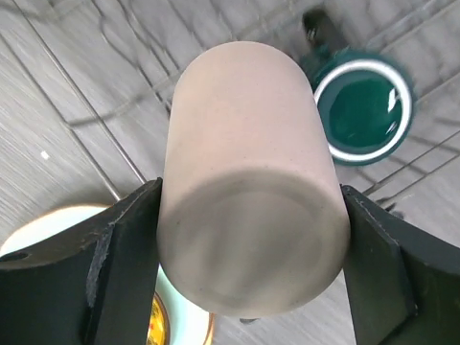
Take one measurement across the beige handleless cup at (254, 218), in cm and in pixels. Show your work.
Physical size ~ 11.3 cm
Endpoints: (243, 317), (274, 47)
Size in pixels = sqrt((274 - 243)**2 + (317 - 47)**2) = 272 px
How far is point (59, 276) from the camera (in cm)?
6.5
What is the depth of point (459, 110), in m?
0.354
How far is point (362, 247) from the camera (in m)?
0.106
